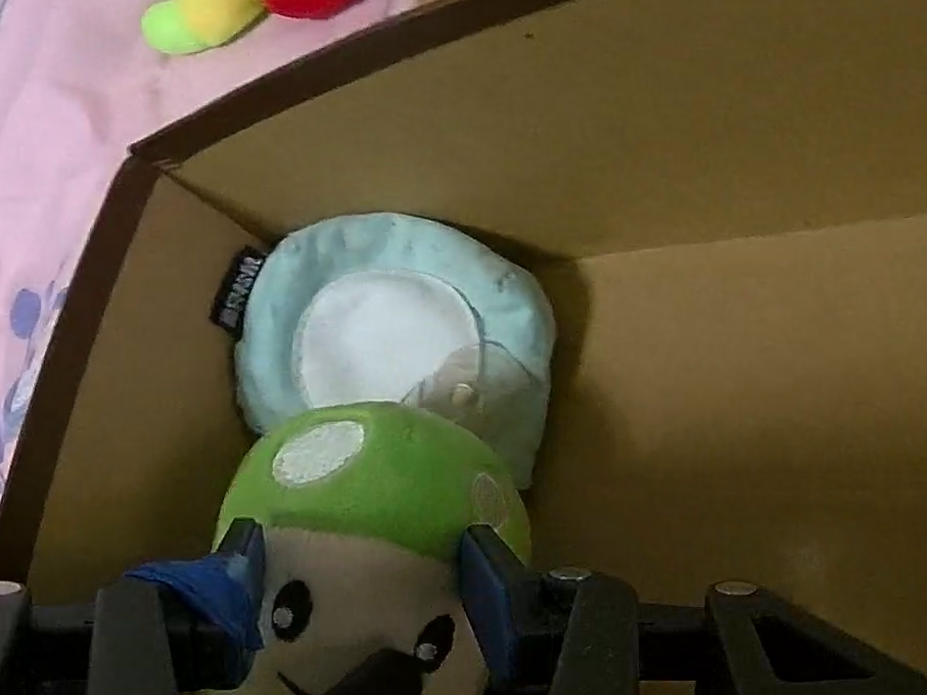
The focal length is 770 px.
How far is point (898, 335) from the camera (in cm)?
16.2
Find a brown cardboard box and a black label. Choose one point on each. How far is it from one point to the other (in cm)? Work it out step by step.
Brown cardboard box: at (836, 175), depth ≈ 16.4 cm
Black label: at (240, 281), depth ≈ 24.7 cm
Offset across the image ≈ 16.3 cm
Depth offset = 24.7 − 16.4 = 8.3 cm
Total distance = √(offset across the image² + depth offset²) = √(16.3² + 8.3²) = 18.3 cm
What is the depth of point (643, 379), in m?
0.205
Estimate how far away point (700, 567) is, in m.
0.175
